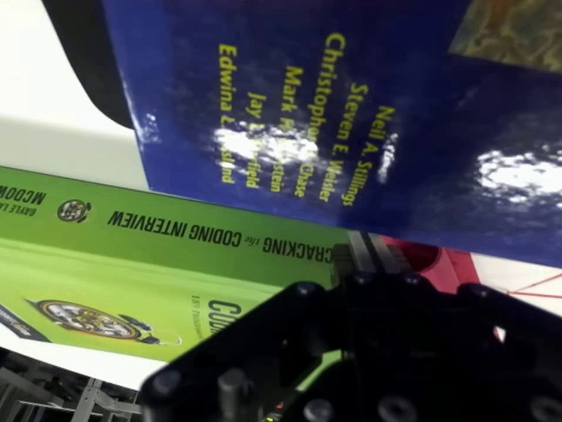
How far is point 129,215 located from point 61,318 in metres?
0.116

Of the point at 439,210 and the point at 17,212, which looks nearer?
the point at 439,210

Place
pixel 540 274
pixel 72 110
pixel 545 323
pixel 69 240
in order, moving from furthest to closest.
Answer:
pixel 540 274 > pixel 69 240 > pixel 72 110 > pixel 545 323

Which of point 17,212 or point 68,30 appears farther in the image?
point 17,212

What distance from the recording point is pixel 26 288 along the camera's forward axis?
0.236 meters

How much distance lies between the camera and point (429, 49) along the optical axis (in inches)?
3.54

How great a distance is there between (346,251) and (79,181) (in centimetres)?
15.4

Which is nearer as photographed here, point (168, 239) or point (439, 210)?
point (439, 210)

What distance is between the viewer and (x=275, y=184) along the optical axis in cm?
13.5

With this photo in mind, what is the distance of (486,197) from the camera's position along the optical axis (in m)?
0.124

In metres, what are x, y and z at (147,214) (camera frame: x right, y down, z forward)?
(-0.070, 0.002, 0.213)

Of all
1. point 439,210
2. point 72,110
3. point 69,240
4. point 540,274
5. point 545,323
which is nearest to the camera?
point 545,323

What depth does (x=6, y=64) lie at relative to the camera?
167 millimetres

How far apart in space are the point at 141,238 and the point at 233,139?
107mm

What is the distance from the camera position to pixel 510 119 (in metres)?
0.101

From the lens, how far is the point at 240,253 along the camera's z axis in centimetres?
20.4

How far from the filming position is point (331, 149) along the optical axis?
0.388 feet

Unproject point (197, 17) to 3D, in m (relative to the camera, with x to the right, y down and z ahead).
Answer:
(-0.019, -0.045, 0.093)

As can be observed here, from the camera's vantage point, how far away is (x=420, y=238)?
146mm

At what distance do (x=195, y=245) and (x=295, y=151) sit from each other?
0.338 ft

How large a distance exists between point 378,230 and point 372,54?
0.229 feet

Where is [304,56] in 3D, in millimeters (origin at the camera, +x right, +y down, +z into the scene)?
(6, -37, 96)

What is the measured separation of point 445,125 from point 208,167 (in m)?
0.074
